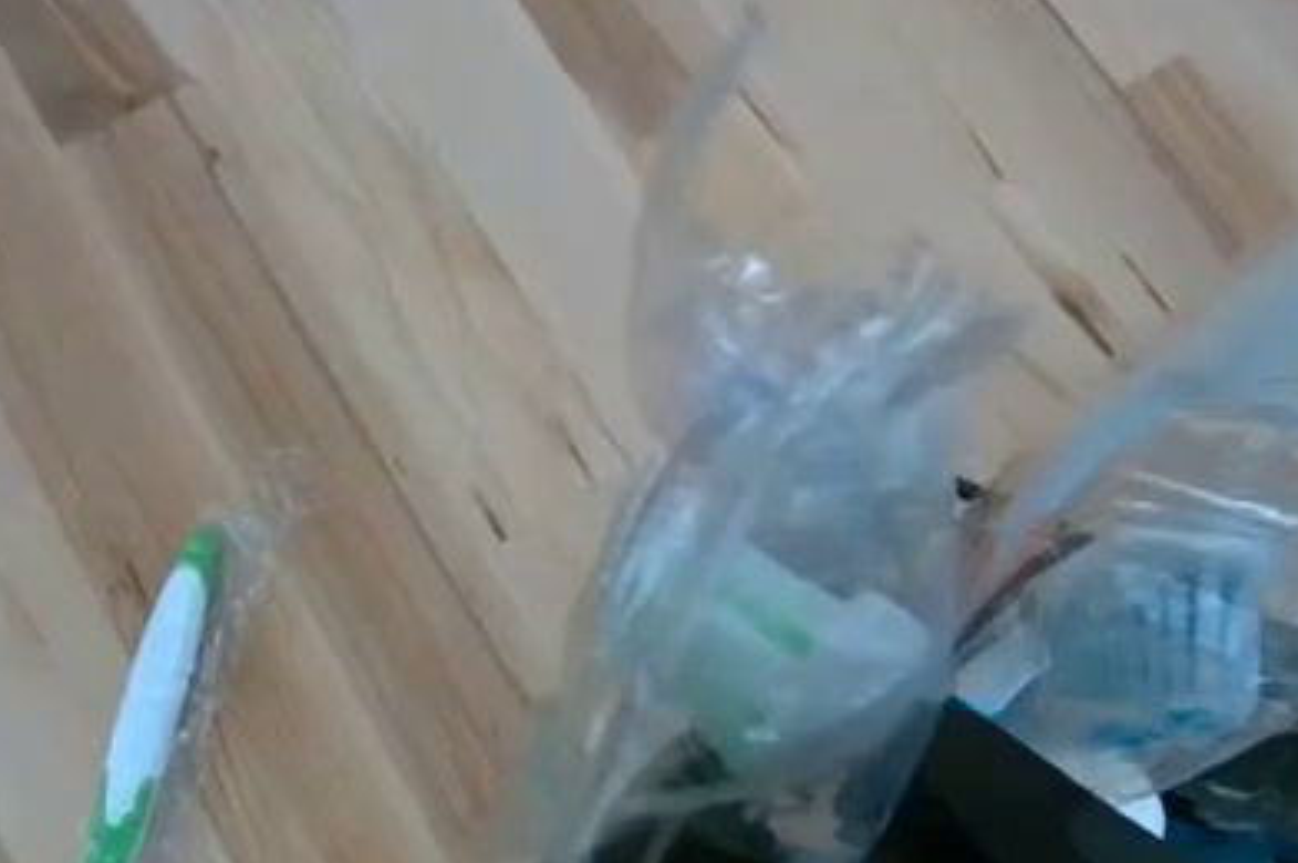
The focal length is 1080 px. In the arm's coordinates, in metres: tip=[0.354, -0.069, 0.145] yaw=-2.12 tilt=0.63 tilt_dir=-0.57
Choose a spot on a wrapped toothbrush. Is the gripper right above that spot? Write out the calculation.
Wrapped toothbrush: at (778, 632)
Going straight down, the gripper lands at: (766, 764)
Offset right in the picture ≈ -0.007 m
Offset up in the picture ≈ 0.003 m
Picture right, in the arm's axes = (cos(yaw), sin(yaw)) = (cos(-2.12), sin(-2.12)) = (-0.522, -0.853)
Picture up, in the arm's axes = (-sin(yaw), cos(yaw)) = (0.853, -0.522)
Move = offset right · picture right + offset up · picture up = -0.007 · (-0.522, -0.853) + 0.003 · (0.853, -0.522) = (0.006, 0.004) m
Target = tip + move = (0.354, -0.069) + (0.006, 0.004) = (0.360, -0.065) m
Length of the move = √(0.006² + 0.004²) = 0.007 m
Lined up (within 0.02 m)? 0.007 < 0.02, so yes
